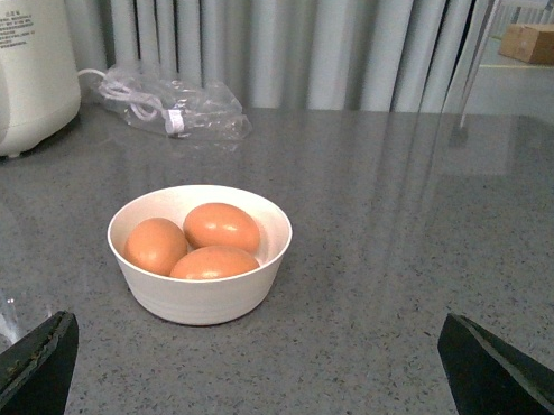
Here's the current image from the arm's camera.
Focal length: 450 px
Between the white bowl located at x=177, y=300 and the egg located at x=215, y=223, the one closer to the camera is the white bowl.
